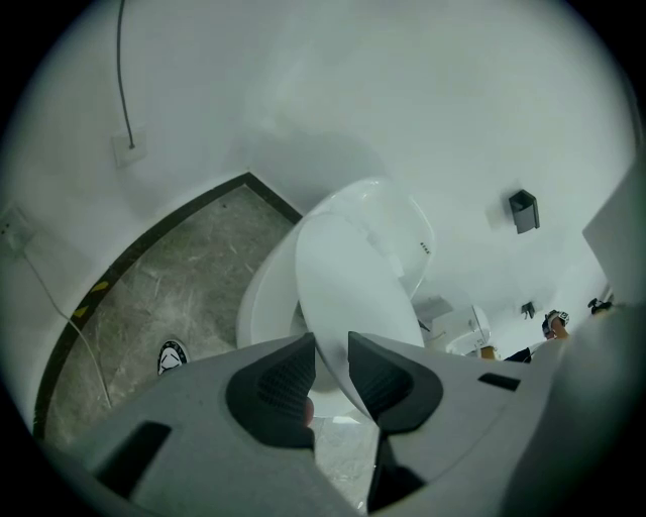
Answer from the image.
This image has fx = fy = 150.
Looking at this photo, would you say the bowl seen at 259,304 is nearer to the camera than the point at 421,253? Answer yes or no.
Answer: yes
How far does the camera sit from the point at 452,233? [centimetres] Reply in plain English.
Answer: The depth at the point at 452,233 is 65.2 cm.
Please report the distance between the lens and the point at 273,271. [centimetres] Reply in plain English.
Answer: In camera coordinates, the point at 273,271 has a depth of 24.4 cm.
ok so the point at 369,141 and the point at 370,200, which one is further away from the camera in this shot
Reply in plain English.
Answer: Of the point at 369,141 and the point at 370,200, the camera is farther from the point at 369,141.
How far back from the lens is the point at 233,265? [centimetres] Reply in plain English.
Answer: The depth of the point at 233,265 is 59.2 cm.
